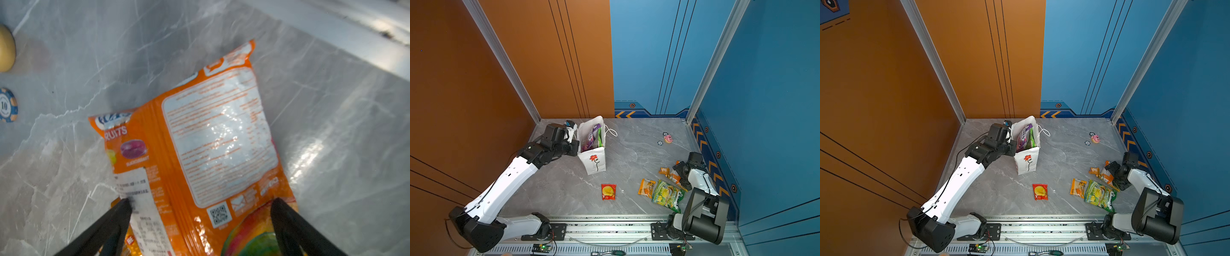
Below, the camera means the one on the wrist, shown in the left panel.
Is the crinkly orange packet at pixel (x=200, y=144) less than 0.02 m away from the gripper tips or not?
no
